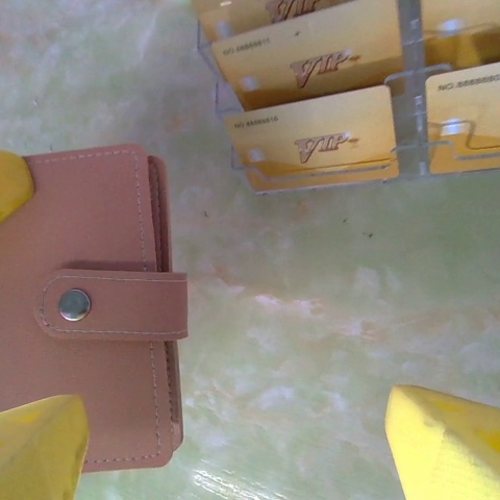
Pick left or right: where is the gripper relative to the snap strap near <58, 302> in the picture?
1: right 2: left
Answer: 1
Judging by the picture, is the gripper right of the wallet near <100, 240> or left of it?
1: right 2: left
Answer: 1
